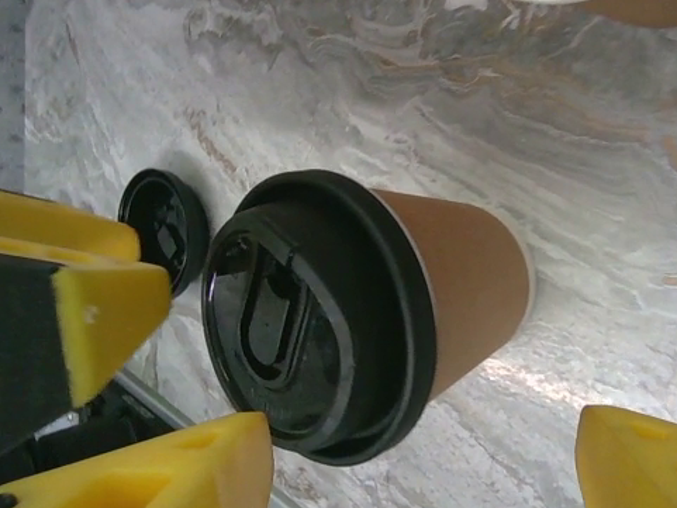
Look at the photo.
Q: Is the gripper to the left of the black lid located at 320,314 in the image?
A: no
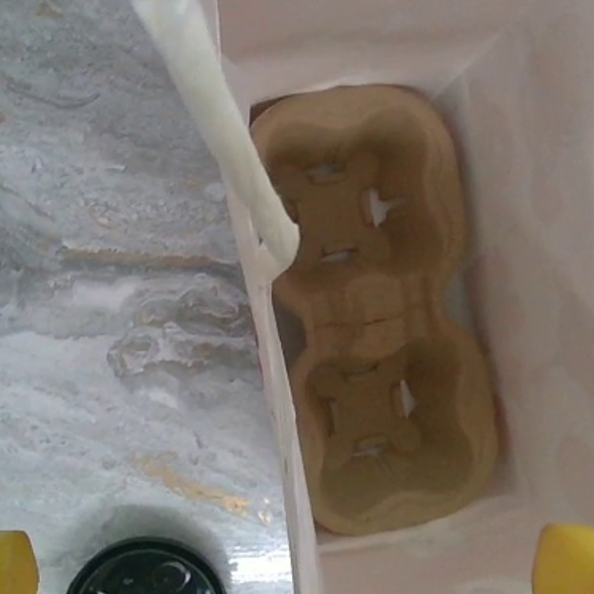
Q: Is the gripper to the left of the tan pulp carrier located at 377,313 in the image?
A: yes
